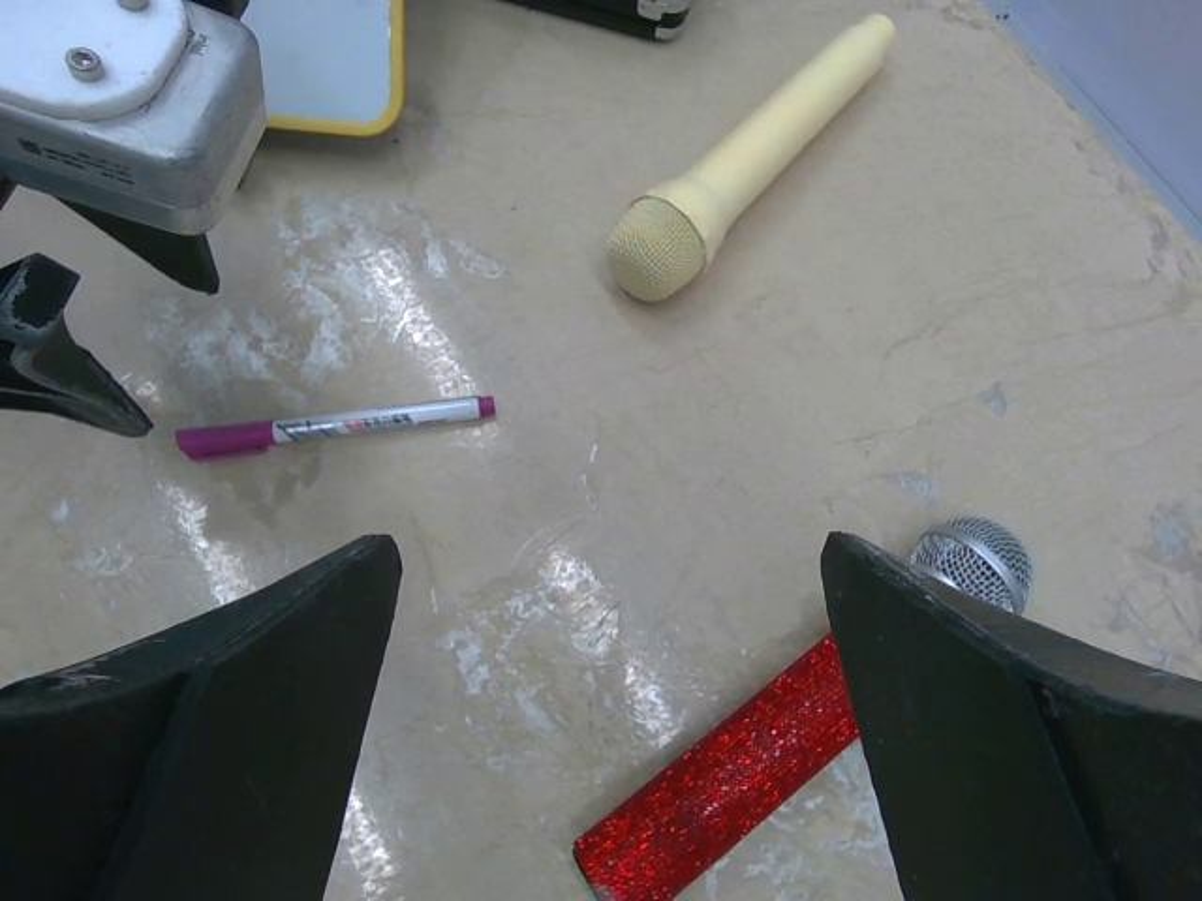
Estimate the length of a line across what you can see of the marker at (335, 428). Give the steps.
Actual size ≈ 14.0 cm
Edge pixels: (178, 446), (494, 411)
Size in the image = √((494 - 178)² + (446 - 411)²) = 318 px
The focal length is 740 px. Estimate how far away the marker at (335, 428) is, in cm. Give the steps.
Depth = focal length × actual size / size in the image = 740 × 14.0 / 318 = 32.6 cm
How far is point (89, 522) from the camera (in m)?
0.321
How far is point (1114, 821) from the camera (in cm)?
6.3
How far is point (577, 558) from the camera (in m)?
0.339
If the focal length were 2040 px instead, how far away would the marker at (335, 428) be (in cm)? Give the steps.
Depth = focal length × actual size / size in the image = 2040 × 14.0 / 318 = 89.8 cm
